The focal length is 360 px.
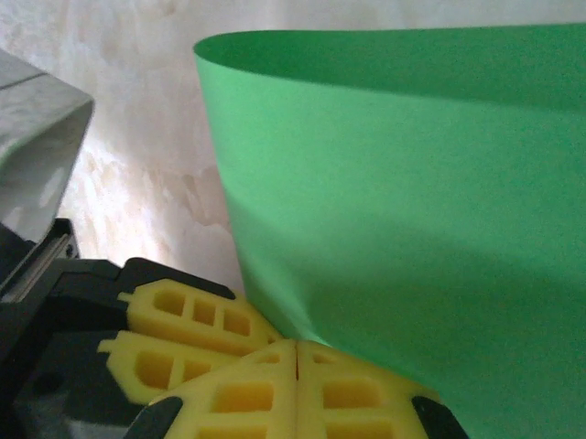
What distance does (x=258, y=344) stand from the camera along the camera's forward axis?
117 millimetres

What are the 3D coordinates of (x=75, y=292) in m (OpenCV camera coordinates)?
(-0.062, 0.020, 0.103)

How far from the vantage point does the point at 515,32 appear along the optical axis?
0.211ft

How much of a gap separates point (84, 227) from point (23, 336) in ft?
0.74

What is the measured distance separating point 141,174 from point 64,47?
131 mm

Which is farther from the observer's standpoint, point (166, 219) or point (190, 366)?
point (166, 219)

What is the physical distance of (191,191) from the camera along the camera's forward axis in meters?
0.16

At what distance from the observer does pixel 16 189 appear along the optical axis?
7.4cm

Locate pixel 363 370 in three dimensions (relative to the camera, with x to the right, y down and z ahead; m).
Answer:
(0.014, 0.030, 0.073)

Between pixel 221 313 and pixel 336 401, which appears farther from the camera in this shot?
pixel 221 313

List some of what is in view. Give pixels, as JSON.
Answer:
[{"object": "sheet", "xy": [412, 202]}]

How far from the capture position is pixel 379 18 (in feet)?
0.27

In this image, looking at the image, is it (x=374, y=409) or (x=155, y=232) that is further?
(x=155, y=232)

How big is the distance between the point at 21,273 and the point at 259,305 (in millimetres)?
75

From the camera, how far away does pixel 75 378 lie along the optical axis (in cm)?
8.5

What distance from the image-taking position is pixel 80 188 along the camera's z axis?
0.28 meters

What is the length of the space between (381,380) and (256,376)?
2.4cm

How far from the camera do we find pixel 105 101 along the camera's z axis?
0.684 ft
